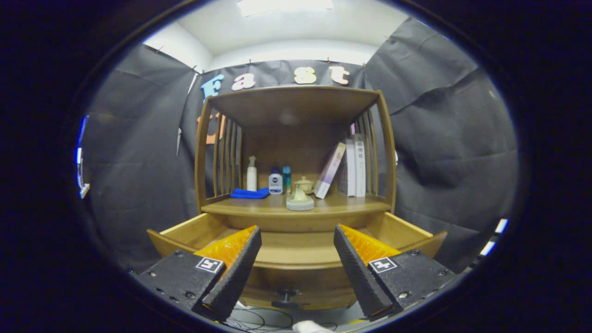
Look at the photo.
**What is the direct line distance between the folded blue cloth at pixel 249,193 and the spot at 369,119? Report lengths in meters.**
0.55

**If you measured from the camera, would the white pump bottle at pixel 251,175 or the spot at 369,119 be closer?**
spot at 369,119

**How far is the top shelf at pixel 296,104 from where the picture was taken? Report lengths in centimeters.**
48

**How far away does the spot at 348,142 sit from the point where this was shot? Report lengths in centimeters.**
54

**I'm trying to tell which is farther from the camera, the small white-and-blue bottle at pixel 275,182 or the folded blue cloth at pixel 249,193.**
small white-and-blue bottle

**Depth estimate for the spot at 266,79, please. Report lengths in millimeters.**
1124

